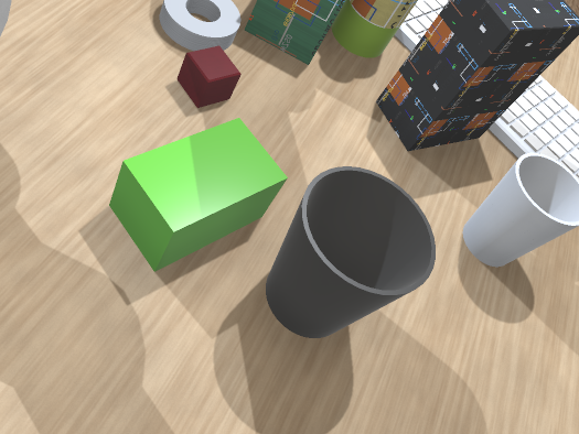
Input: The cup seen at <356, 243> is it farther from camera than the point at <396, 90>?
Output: No.
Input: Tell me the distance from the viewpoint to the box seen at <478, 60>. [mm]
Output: Approx. 497mm.
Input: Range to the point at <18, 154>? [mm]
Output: Approx. 426mm.
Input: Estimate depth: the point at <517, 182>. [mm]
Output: Approx. 480mm.
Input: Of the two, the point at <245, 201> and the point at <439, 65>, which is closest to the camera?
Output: The point at <245, 201>.
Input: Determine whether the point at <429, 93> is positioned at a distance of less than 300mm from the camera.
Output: No.
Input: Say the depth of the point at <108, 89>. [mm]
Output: Approx. 486mm.
